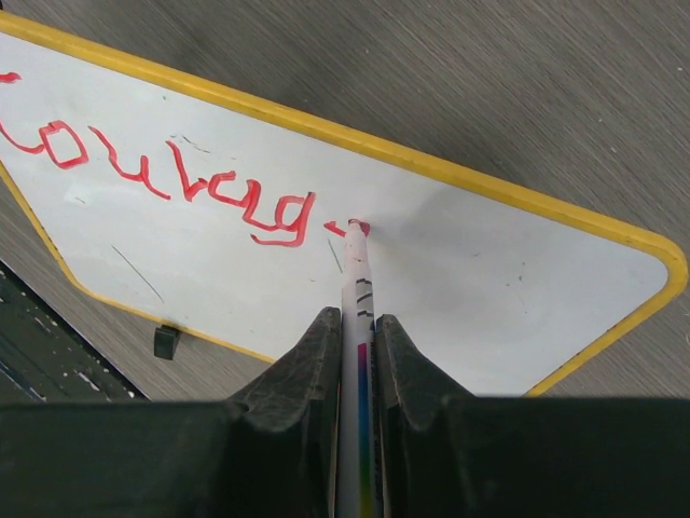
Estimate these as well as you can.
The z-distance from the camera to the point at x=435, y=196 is 6.4 in.
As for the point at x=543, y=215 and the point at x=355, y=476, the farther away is the point at x=543, y=215.
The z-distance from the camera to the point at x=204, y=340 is 14.1 in.
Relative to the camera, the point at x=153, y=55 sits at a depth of 13.3 in.
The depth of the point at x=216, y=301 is 11.0 in.
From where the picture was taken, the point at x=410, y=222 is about 6.9 in away.
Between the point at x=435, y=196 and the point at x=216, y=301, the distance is 6.5 in.
